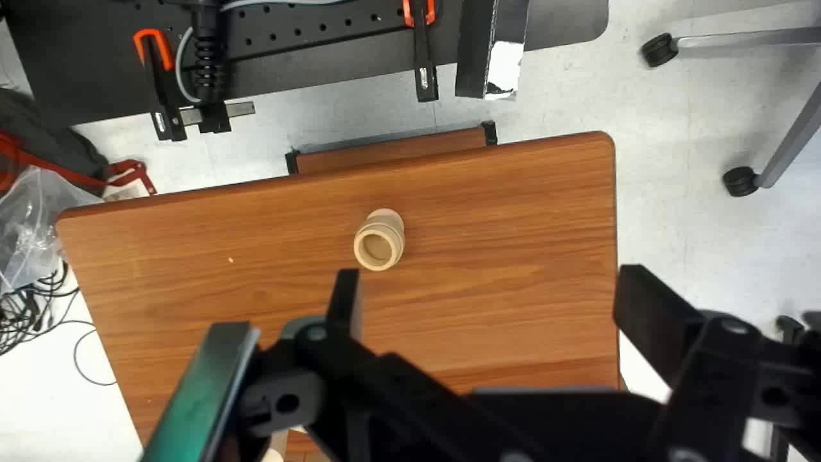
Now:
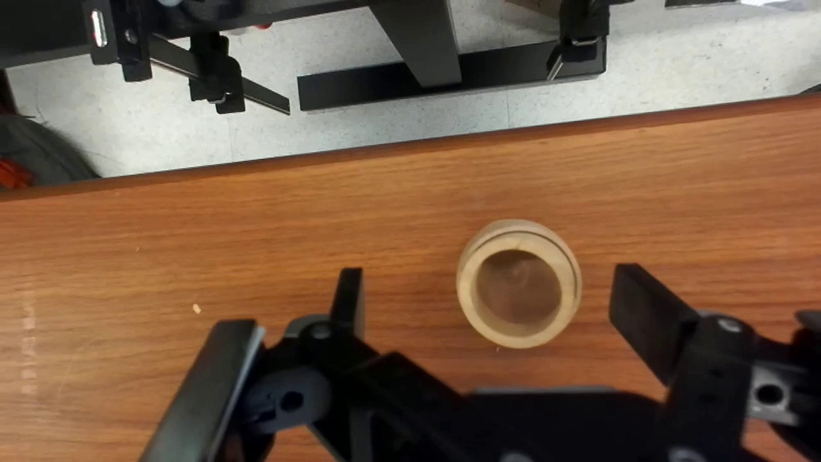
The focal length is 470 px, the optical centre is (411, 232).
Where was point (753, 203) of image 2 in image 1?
[486, 201]
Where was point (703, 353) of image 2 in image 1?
on the gripper
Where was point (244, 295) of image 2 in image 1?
[254, 253]
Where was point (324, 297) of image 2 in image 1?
[296, 251]
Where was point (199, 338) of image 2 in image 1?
[232, 275]
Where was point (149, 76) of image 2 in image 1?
[184, 137]
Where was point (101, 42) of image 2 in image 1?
[162, 129]
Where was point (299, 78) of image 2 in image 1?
hidden
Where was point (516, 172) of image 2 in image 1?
[383, 189]
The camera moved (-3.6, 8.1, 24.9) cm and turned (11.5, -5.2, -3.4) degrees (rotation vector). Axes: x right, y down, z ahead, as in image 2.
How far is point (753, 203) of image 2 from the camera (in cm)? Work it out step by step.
In image 1: (486, 201)
Lens distortion: small
Without the rotation = (486, 201) rotated by (-11.5, 5.2, 3.4) degrees = (530, 302)
Disparity in x = 530 - 753 = -223 px
Pixels from centre = 530 - 411 = 119 px
Depth = (focal length * move right - pixels from centre * move ahead) / disparity = (470 * (-3.6) - 119 * 24.9) / (-223) = (-1692 - 2963.1) / (-223) = -4655.1 / (-223) = 20.9 cm
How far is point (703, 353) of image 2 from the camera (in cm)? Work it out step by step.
In image 1: it moves with the camera, so can't triangulate
Depth ≈ 9.8 cm
